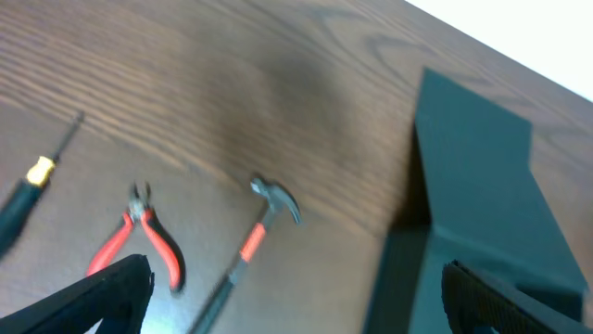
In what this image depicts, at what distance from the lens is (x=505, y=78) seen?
47.1 cm

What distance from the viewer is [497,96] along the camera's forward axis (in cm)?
45.7

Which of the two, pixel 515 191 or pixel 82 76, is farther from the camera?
pixel 515 191

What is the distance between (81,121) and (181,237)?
0.15 m

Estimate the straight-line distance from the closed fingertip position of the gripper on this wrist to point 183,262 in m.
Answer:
0.23

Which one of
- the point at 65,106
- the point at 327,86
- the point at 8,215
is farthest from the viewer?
the point at 327,86

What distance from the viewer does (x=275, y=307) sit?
30.6cm

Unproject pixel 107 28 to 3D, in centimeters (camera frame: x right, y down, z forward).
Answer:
(-20.5, -15.0, 32.0)

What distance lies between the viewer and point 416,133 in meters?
0.40

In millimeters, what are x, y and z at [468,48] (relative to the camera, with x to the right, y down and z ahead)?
(263, -184, 461)

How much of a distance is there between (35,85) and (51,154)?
0.234ft

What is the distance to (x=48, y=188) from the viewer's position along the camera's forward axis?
274mm

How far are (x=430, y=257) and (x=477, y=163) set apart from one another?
0.20 metres

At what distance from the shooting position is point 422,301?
25.9cm

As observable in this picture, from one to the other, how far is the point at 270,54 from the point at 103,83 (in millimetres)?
184

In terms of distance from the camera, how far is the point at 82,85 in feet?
0.99

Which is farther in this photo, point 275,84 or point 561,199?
point 561,199

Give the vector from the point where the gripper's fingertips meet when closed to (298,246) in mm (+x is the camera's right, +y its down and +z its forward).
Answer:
(2, 51, 231)

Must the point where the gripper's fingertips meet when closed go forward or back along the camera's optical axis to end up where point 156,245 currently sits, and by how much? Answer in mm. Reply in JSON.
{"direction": "forward", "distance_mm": 186}

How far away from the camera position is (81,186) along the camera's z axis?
281 millimetres

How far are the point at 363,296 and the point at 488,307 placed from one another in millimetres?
283

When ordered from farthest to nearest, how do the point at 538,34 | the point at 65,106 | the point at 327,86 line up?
the point at 538,34
the point at 327,86
the point at 65,106

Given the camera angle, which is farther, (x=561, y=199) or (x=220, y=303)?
(x=561, y=199)

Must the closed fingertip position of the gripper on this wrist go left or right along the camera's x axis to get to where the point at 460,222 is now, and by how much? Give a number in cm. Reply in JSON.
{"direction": "right", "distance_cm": 16.1}

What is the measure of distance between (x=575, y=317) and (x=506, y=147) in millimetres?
228

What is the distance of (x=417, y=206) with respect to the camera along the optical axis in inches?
14.86

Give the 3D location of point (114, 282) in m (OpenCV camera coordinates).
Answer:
(-0.048, 0.030, 0.077)
